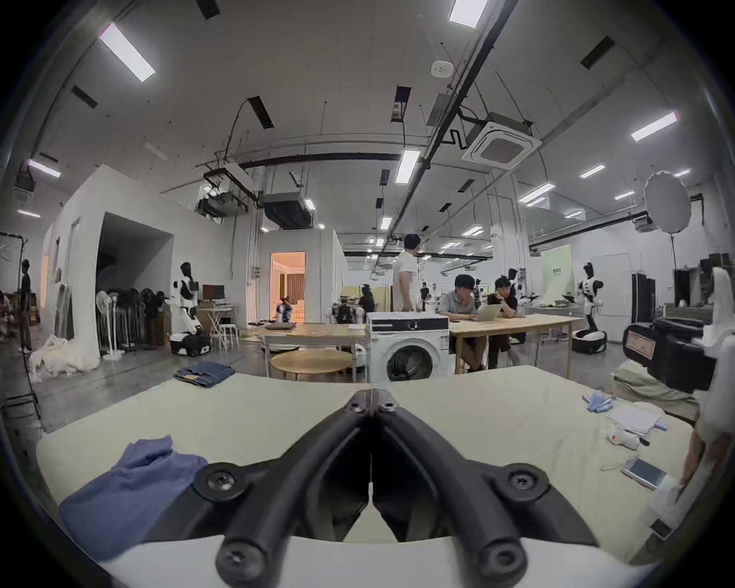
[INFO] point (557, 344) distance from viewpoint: 3.3 metres
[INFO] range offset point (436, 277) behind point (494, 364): 6.8 metres
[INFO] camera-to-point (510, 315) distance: 2.1 metres
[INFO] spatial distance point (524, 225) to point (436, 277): 4.2 metres
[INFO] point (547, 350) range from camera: 3.0 metres
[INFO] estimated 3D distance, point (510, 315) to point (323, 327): 2.0 metres
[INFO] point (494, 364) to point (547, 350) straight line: 1.9 metres
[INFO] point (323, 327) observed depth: 1.9 metres
